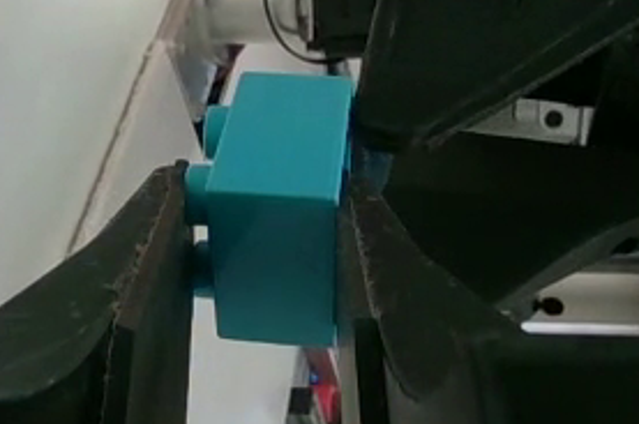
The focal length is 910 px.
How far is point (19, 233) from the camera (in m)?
0.446
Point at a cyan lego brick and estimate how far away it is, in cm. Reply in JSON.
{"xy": [266, 197], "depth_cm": 12.8}
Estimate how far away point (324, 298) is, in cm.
13.7
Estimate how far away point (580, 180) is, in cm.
23.8
